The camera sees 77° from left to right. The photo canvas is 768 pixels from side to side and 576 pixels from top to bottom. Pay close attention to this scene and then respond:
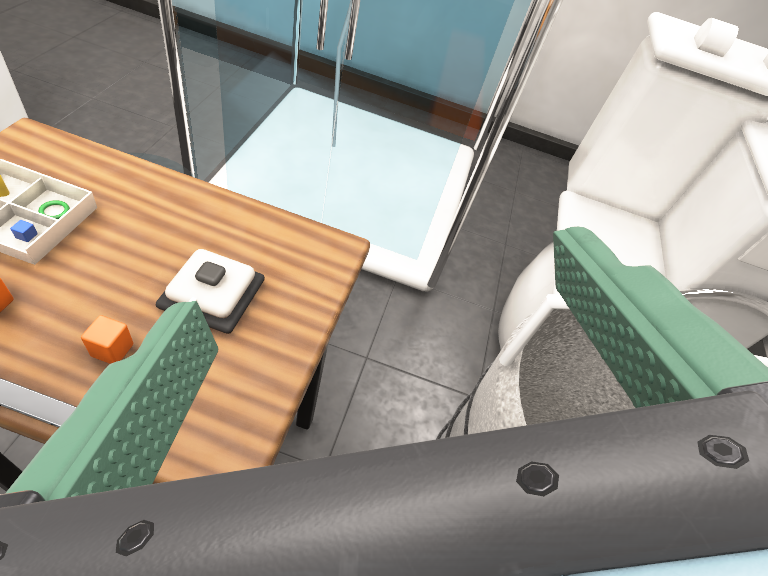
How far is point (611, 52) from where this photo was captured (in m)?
2.298

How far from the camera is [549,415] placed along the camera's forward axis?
1455mm

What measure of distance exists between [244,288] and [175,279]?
0.097 meters

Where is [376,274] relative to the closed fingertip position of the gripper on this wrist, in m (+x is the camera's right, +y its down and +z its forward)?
(-0.026, -0.054, 1.719)

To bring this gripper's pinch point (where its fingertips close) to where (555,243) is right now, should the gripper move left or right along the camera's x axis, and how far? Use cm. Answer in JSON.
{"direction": "right", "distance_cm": 5.3}

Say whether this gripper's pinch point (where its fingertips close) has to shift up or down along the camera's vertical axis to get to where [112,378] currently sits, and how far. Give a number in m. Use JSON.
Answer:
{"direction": "down", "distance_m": 0.021}

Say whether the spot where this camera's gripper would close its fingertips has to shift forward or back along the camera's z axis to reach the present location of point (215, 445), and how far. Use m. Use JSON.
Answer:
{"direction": "forward", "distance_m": 0.452}

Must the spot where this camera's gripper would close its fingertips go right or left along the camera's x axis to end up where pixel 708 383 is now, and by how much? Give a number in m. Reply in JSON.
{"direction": "right", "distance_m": 0.056}

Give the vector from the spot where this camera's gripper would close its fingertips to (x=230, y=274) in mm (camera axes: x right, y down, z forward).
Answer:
(-227, -22, 570)

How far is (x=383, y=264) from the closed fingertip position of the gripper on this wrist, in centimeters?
168.9

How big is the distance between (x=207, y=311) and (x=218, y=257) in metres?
0.094

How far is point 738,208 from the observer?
49.26 inches

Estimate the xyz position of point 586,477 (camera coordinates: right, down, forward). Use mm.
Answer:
(23, 22, 55)

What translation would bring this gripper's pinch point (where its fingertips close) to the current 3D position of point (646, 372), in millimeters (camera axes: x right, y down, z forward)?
(53, 15, -59)

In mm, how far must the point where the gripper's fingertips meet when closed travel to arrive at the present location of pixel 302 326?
601

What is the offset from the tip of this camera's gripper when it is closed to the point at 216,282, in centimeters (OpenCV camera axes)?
(-23.8, -1.0, 54.3)

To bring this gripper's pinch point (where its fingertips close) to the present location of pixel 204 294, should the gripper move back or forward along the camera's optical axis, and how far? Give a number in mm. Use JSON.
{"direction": "forward", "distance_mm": 539}

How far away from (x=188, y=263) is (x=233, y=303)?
0.097 meters

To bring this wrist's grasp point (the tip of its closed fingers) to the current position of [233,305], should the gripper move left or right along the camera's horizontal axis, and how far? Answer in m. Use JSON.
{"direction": "left", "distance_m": 0.215}

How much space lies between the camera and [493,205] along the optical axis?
231.4 centimetres
